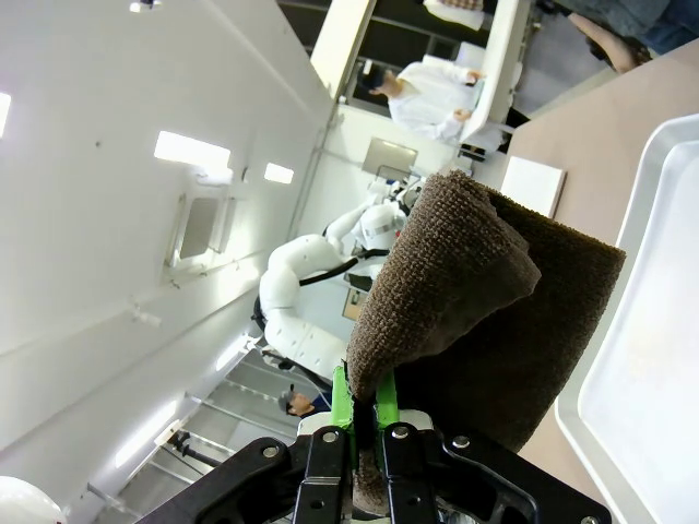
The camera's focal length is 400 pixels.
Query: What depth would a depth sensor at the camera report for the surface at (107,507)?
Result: 2.25m
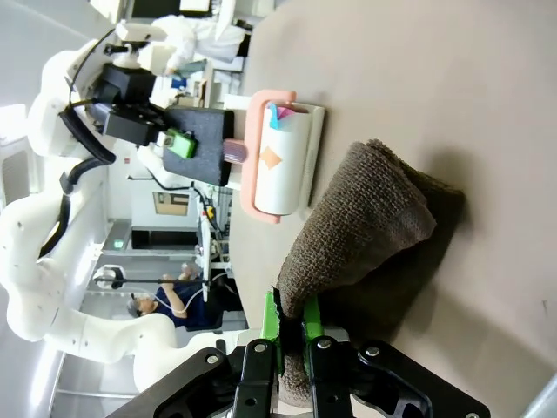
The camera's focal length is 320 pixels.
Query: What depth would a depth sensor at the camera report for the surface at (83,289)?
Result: 3.75m
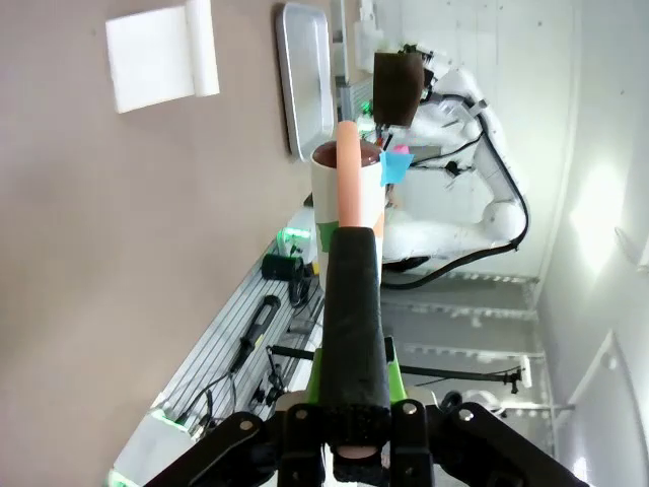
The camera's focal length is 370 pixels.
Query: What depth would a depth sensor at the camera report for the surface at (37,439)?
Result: 0.24m
